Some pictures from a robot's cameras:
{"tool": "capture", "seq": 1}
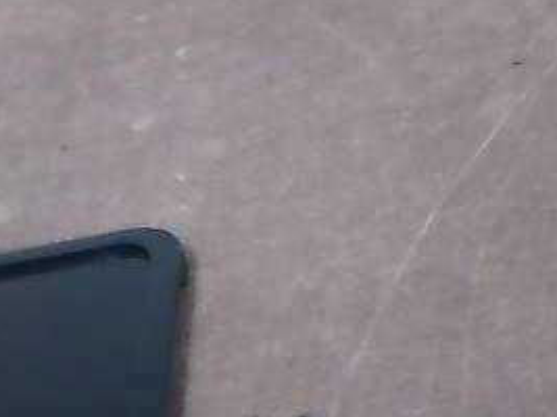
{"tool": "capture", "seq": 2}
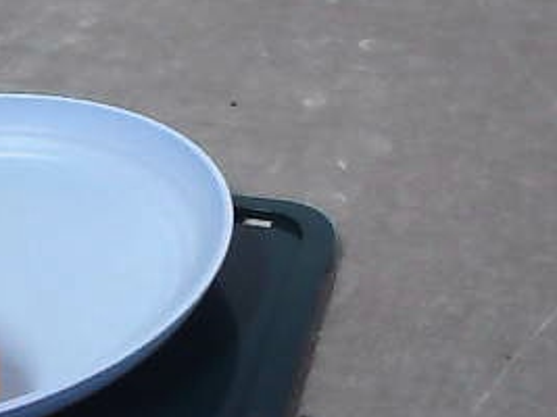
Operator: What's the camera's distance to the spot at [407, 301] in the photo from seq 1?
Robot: The depth of the spot at [407, 301] in the photo from seq 1 is 325 mm.
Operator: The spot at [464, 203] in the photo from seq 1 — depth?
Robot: The range from the camera to the spot at [464, 203] in the photo from seq 1 is 368 mm.
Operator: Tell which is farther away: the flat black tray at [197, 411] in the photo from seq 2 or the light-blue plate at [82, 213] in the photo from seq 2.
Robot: Of the pair the flat black tray at [197, 411] in the photo from seq 2 and the light-blue plate at [82, 213] in the photo from seq 2, the one farther out is the light-blue plate.
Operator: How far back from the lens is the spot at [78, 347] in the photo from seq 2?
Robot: Seen from the camera, the spot at [78, 347] in the photo from seq 2 lies at a depth of 305 mm.
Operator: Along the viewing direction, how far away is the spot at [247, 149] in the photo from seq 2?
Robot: In camera coordinates, the spot at [247, 149] in the photo from seq 2 has a depth of 440 mm.
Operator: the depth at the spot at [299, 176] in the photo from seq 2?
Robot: The spot at [299, 176] in the photo from seq 2 sits 420 mm from the camera.
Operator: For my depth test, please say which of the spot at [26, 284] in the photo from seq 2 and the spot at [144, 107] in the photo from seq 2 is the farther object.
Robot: Measured from the camera, the farther of the spot at [26, 284] in the photo from seq 2 and the spot at [144, 107] in the photo from seq 2 is the spot at [144, 107] in the photo from seq 2.
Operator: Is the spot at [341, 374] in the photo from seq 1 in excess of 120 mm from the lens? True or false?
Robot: true
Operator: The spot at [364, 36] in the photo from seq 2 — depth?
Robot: The camera is separated from the spot at [364, 36] in the photo from seq 2 by 559 mm.
